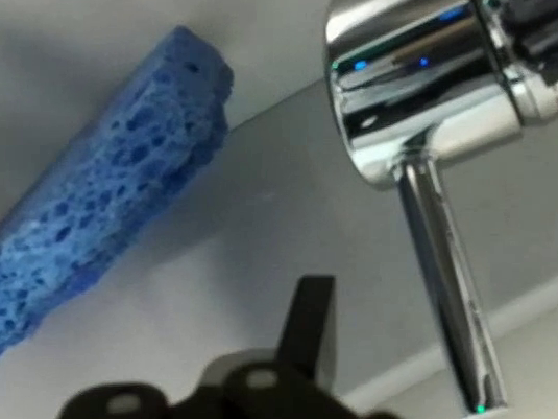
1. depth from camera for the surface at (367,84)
Approximately 162 mm.
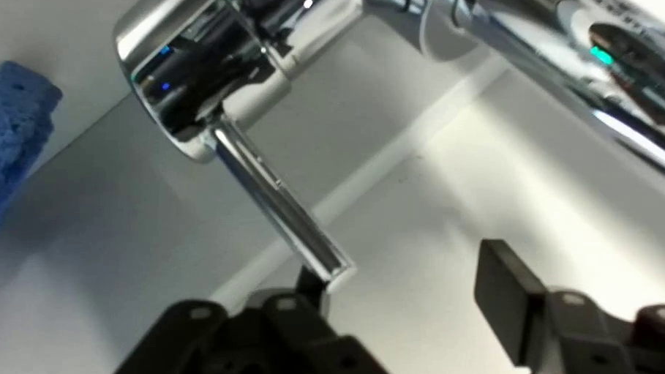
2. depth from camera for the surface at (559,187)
Approximately 218 mm.
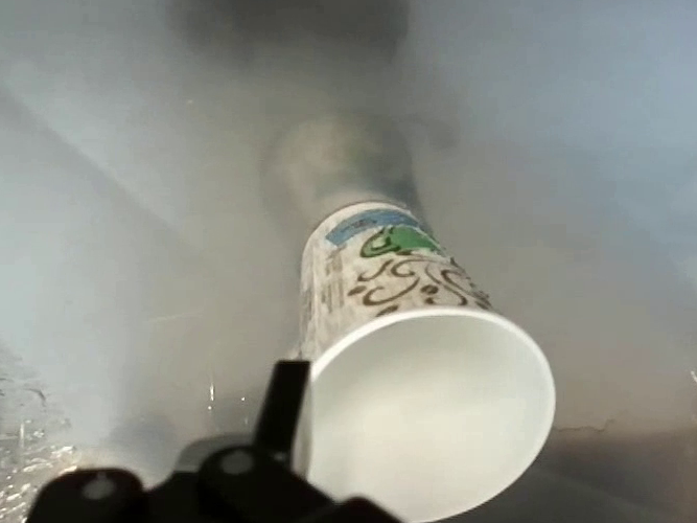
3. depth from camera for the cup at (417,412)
Approximately 256 mm.
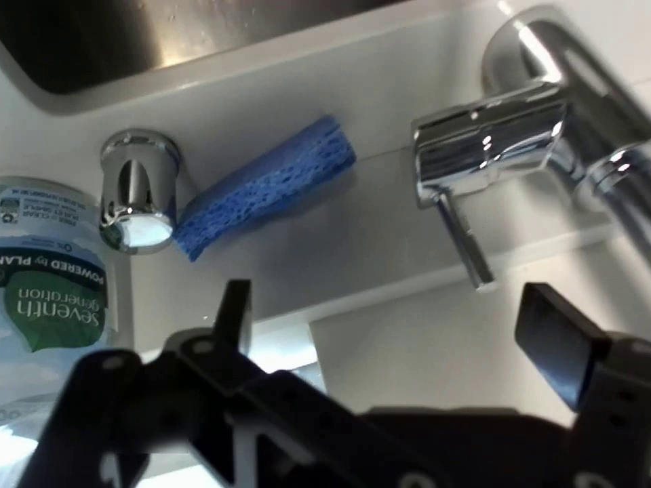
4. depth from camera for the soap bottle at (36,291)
Approximately 248 mm.
